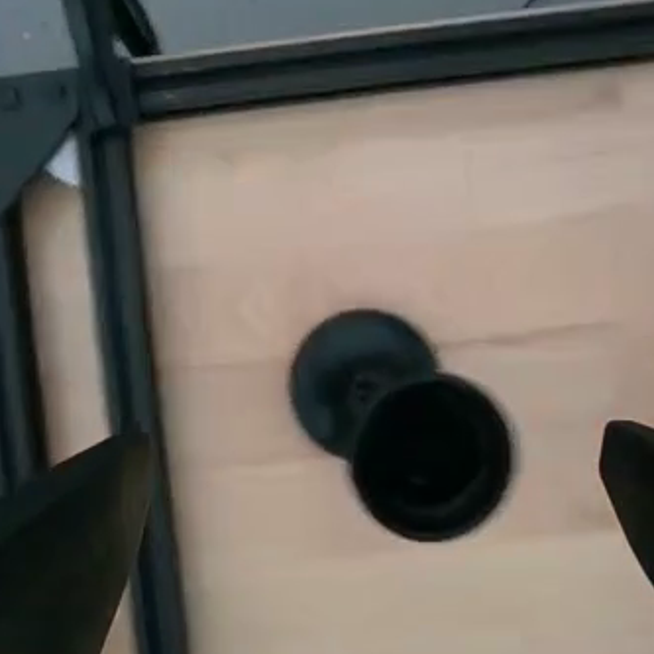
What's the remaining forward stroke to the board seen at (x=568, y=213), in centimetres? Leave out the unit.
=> 18.7
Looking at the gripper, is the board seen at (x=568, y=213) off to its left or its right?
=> right
